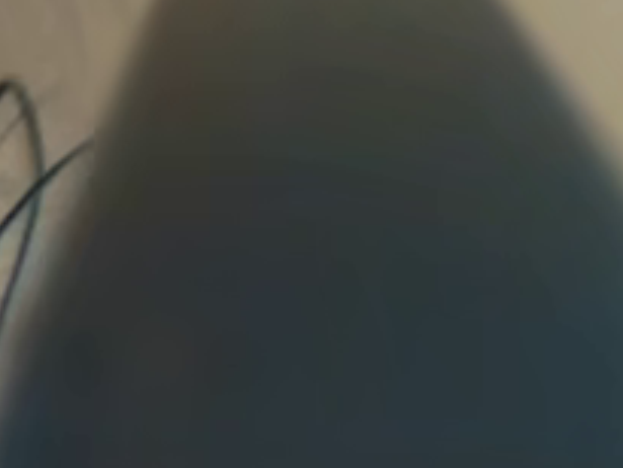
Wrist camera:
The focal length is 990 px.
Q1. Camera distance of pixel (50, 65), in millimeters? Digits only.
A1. 500

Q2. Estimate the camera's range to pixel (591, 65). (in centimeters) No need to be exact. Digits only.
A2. 81

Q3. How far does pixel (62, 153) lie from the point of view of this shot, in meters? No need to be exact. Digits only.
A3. 0.59

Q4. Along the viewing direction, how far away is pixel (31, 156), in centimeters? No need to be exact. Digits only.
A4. 52

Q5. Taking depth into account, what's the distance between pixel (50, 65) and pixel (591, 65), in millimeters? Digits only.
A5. 484

